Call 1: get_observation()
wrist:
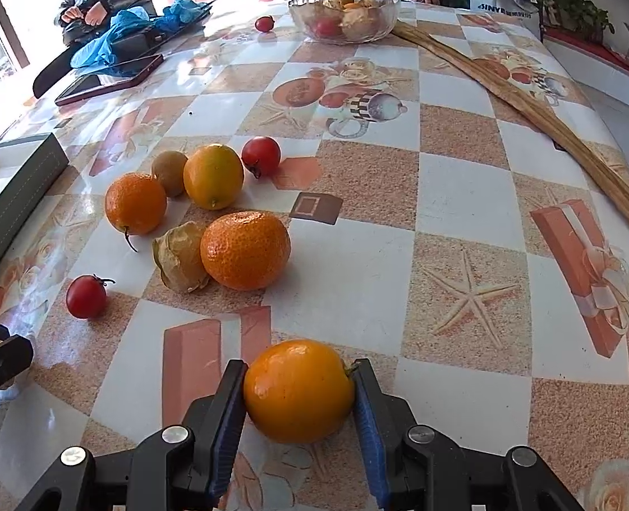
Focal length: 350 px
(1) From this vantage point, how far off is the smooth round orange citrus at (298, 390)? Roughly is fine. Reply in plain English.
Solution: The z-distance from the camera to the smooth round orange citrus at (298, 390) is 0.09 meters.
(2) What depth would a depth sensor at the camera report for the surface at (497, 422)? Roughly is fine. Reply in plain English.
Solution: The surface at (497, 422) appears at a camera distance of 0.11 meters.
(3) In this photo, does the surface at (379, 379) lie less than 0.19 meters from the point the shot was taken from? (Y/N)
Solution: Y
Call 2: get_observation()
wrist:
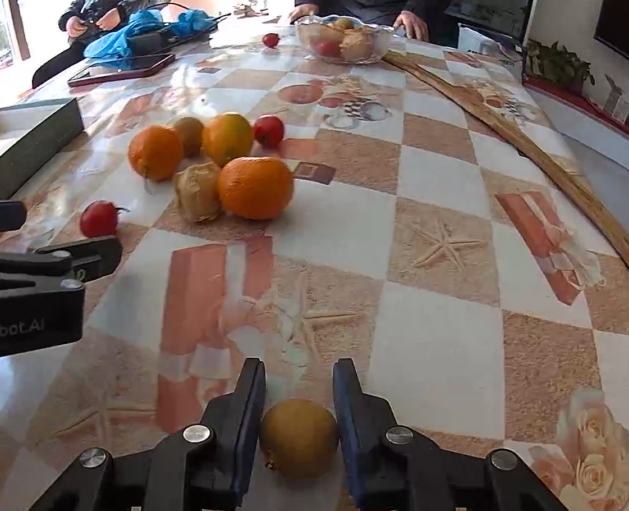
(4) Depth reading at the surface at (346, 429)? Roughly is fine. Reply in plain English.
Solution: From the viewpoint of this photo, the surface at (346, 429) is 0.09 meters away.
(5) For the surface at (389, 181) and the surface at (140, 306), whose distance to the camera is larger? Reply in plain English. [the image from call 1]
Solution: From the camera's viewpoint, the farther of the surface at (389, 181) and the surface at (140, 306) is the surface at (389, 181).
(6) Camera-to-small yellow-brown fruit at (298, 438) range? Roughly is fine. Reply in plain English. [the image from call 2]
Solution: The z-distance from the camera to the small yellow-brown fruit at (298, 438) is 0.09 meters.
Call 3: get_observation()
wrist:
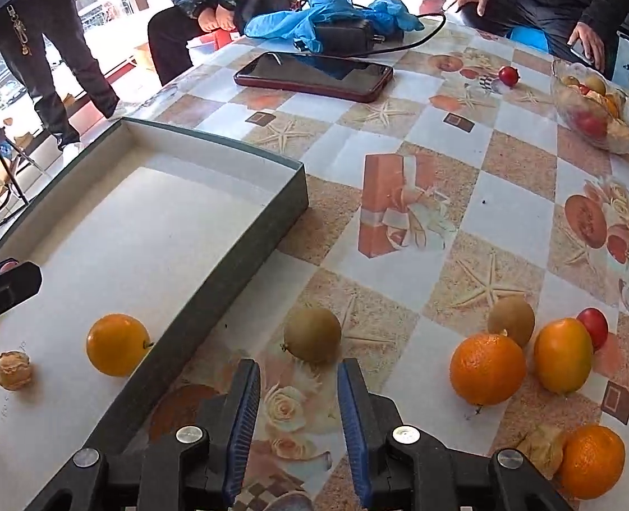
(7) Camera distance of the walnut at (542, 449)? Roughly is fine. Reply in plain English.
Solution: The distance from the camera to the walnut at (542, 449) comes out to 0.11 meters.
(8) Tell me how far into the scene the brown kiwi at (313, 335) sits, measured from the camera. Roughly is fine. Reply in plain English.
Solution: The camera sees the brown kiwi at (313, 335) at a depth of 0.15 meters.
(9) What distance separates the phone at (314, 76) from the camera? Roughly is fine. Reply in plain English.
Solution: From the viewpoint of this photo, the phone at (314, 76) is 0.32 meters away.
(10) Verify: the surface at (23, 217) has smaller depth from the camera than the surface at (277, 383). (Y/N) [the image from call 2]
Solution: N
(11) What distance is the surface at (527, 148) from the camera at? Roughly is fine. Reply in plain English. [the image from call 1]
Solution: The surface at (527, 148) lies at roughly 0.21 meters from the camera.
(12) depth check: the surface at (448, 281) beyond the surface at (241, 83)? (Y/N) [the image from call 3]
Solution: N
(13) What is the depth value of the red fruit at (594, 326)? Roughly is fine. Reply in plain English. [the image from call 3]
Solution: The distance between the lens and the red fruit at (594, 326) is 0.14 meters.
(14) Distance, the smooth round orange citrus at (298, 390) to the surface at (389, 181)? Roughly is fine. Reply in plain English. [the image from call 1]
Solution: The distance separating the smooth round orange citrus at (298, 390) and the surface at (389, 181) is roughly 0.13 meters.
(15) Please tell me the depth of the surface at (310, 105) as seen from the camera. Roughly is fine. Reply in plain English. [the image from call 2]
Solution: From where the picture was taken, the surface at (310, 105) is about 0.28 meters away.
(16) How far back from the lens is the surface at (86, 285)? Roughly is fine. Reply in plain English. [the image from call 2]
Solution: The surface at (86, 285) lies at roughly 0.15 meters from the camera.
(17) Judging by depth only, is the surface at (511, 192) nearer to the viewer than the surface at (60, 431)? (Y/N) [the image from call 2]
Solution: N
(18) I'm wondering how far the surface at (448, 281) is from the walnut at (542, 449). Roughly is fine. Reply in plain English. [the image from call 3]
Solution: Measured in 3D, the distance from the walnut at (542, 449) to the surface at (448, 281) is 0.11 meters.
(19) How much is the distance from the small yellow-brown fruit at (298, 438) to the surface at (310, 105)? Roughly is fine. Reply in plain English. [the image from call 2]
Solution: Going straight from the small yellow-brown fruit at (298, 438) to the surface at (310, 105) covers 0.27 meters.
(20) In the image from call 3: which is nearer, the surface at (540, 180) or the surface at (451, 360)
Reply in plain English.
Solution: Of the surface at (451, 360) and the surface at (540, 180), the one nearer the lens is the surface at (451, 360).
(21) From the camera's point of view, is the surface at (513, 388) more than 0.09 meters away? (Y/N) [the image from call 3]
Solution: Y
